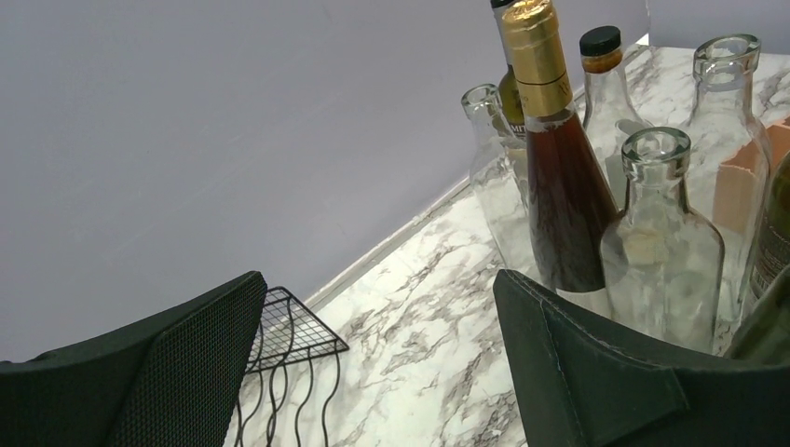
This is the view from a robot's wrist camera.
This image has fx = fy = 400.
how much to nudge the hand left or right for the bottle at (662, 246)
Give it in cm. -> Around 16.1cm right.
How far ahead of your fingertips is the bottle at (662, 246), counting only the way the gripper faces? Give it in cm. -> I'd say 5.8cm.
